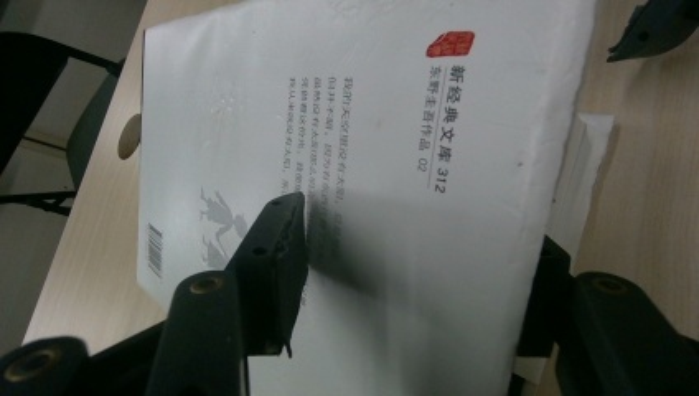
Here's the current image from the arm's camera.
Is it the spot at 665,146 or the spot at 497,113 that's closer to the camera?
The spot at 497,113 is nearer.
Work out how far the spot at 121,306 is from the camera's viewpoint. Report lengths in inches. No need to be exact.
I'd say 11 inches.
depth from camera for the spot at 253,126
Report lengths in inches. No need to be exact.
5 inches.
